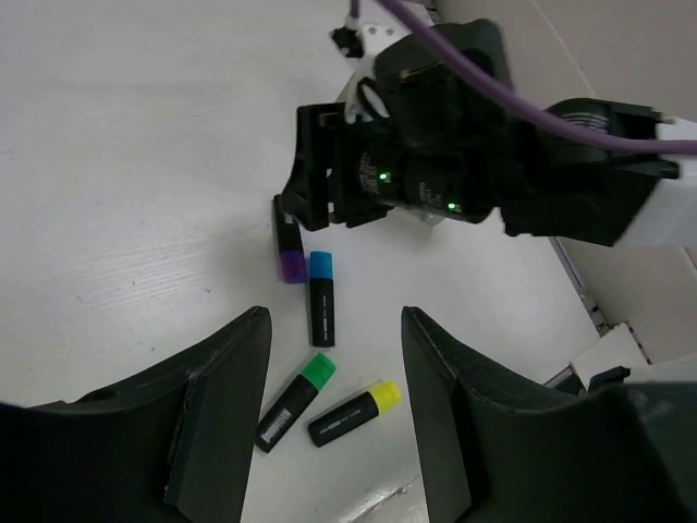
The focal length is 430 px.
Operator: how far away is the surface at (216, 156) from the camera in this shot
Tell me briefly.
Robot: The range from the camera to the surface at (216, 156) is 46.8 cm.
Operator: So how far away from us is the surface at (426, 245) in this picture? Tell me briefly.
Robot: The estimated depth of the surface at (426, 245) from the camera is 57.4 cm.
Operator: is the camera less than 110 cm away from the surface at (677, 260)
Robot: yes
